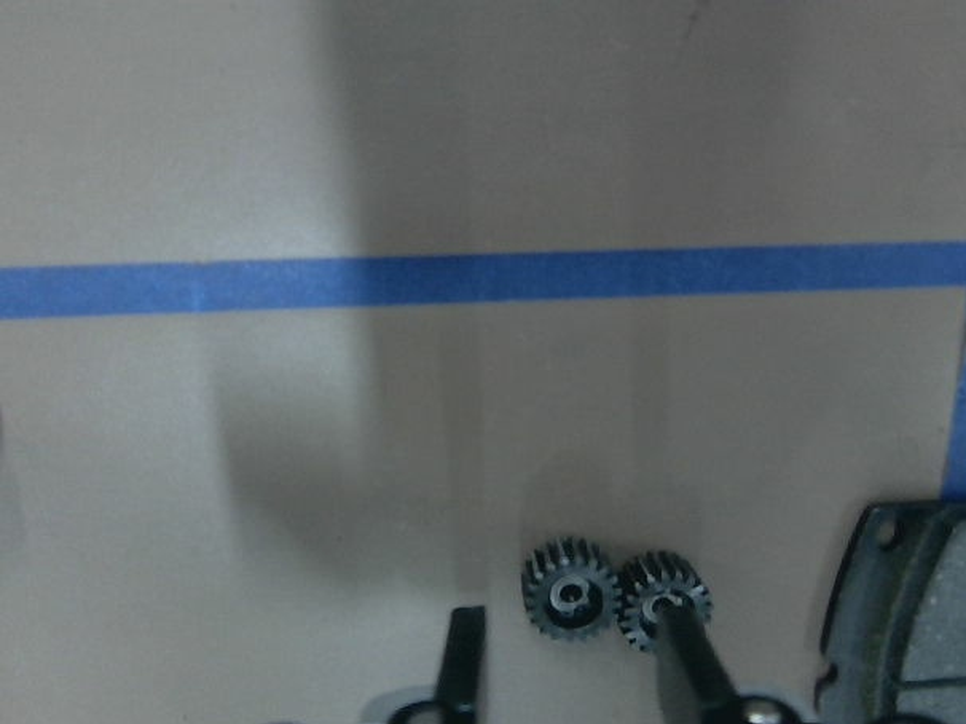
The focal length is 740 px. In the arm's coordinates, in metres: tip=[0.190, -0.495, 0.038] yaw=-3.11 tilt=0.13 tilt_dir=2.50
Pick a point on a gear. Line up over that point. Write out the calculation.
Gear: pixel (568, 581)
Where the gripper would land: (556, 601)
Gap right in the image ≈ 0.003 m
Gap up in the image ≈ 0.005 m
Image right, in the arm's axes = (cos(yaw), sin(yaw)) = (cos(-3.11), sin(-3.11)) = (-1.000, -0.032)
Image up, in the arm's axes = (-sin(yaw), cos(yaw)) = (0.032, -1.000)
Move = gap right * image right + gap up * image up = 0.003 * (-1.000, -0.032) + 0.005 * (0.032, -1.000) = (-0.003, -0.005) m
New position = tip + move = (0.190, -0.495) + (-0.003, -0.005) = (0.187, -0.500) m
Length of the move = sqrt((-0.003)^2 + (-0.005)^2) = 0.006 m
Lined up before moving (within 0.02 m)? 0.006 < 0.02, so yes
